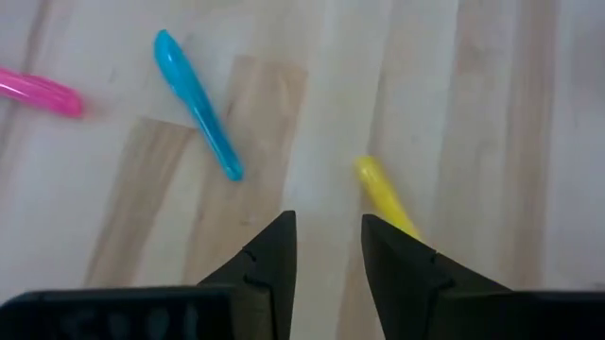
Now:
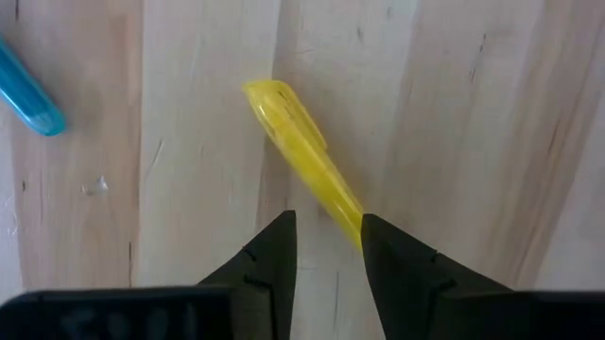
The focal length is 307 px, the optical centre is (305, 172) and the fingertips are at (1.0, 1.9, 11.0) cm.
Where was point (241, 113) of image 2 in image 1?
[347, 180]
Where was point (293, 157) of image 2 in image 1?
[381, 203]
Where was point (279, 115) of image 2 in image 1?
[375, 178]
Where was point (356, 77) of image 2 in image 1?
[413, 159]
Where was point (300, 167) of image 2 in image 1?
[386, 211]
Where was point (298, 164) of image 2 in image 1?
[384, 208]
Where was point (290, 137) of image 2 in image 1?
[380, 190]
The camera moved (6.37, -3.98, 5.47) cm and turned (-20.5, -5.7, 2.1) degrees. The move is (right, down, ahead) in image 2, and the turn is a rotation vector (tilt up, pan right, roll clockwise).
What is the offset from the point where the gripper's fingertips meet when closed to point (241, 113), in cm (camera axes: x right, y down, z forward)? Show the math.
Match in image 1: (347, 180)
Lens distortion: small
Without the rotation = (347, 180) rotated by (20.5, 5.7, -2.1) degrees = (381, 63)
Parallax in x = 381 − 241 = 140 px
Pixels from centre = 381 − 305 = 76 px
Depth = (focal length × move right − pixels from centre × move ahead) / parallax = (307 × 6.37 − 76 × 5.47) / 140 = (1955.59 − 415.72) / 140 = 1539.87 / 140 = 11.0 cm
Right of the camera = (x − centre x) × depth / focal length = (241 − 305) × 11.0 / 307 = -2.3 cm
Down from the camera = (y − centre y) × depth / focal length = (113 − 172) × 11.0 / 307 = -2.1 cm
Offset = (right, down, depth) − fingertips = (-2.3, -2.1, 11.0) − (1.0, 1.9, 11.0) = (-3.3, -4.0, 0.0) cm
Between the fingers? no
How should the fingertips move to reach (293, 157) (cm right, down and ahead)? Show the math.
Match in image 1: (381, 203)
Lens distortion: small
Without the rotation = (381, 203) rotated by (20.5, 5.7, -2.1) degrees = (417, 87)
Parallax in x = 417 − 293 = 124 px
Pixels from centre = 417 − 305 = 112 px
Depth = (focal length × move right − pixels from centre × move ahead) / parallax = (307 × 6.37 − 112 × 5.47) / 124 = (1955.59 − 612.64) / 124 = 1342.95 / 124 = 10.8 cm
Right of the camera = (x − centre x) × depth / focal length = (293 − 305) × 10.8 / 307 = -0.4 cm
Down from the camera = (y − centre y) × depth / focal length = (157 − 172) × 10.8 / 307 = -0.5 cm
Offset = (right, down, depth) − fingertips = (-0.4, -0.5, 10.8) − (1.0, 1.9, 11.0) = (-1.4, -2.4, -0.2) cm
Between the fingers? no
